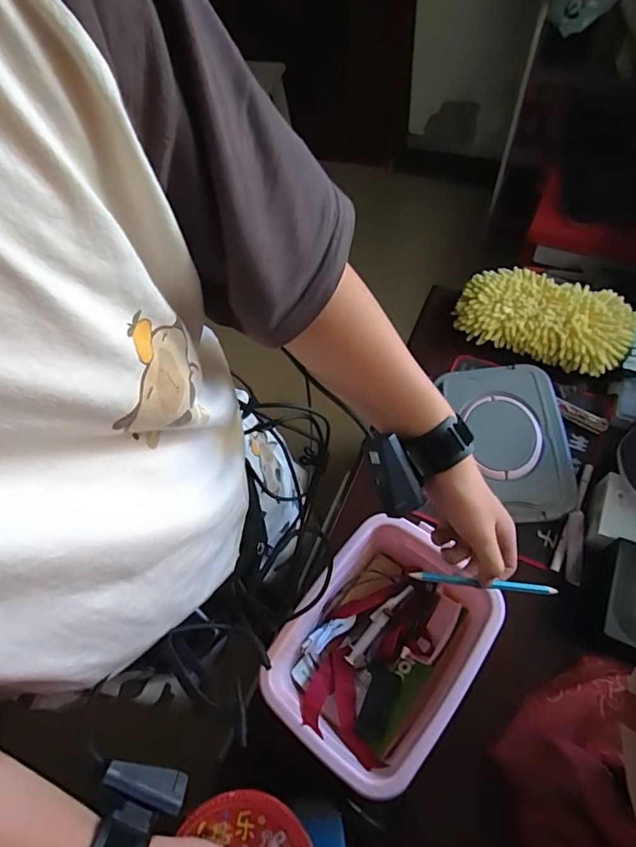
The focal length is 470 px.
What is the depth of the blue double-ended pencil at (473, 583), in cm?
42.2
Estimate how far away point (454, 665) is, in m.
0.497
